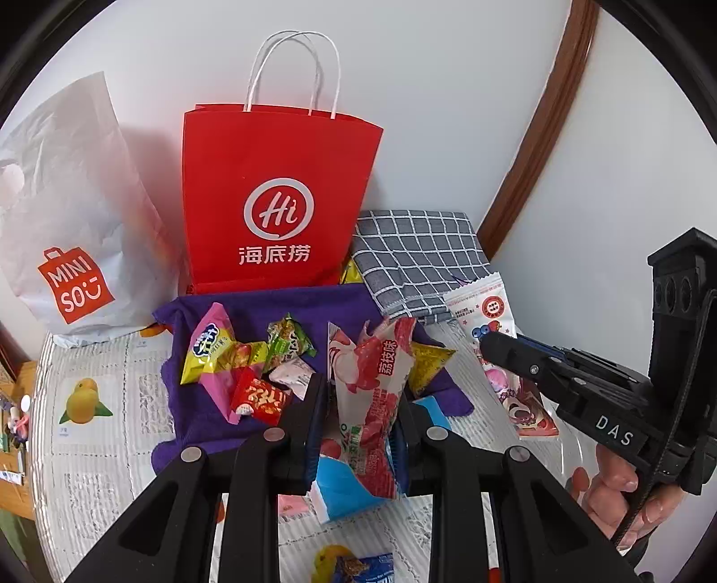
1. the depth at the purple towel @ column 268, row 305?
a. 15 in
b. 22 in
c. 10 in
a
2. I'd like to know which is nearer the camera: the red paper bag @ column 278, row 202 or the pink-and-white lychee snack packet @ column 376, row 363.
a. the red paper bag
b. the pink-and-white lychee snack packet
b
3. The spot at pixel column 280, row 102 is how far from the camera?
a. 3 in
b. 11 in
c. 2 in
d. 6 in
b
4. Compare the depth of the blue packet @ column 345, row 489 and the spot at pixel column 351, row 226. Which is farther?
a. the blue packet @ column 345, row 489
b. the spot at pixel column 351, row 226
b
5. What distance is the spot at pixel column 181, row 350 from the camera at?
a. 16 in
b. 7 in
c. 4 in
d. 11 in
d
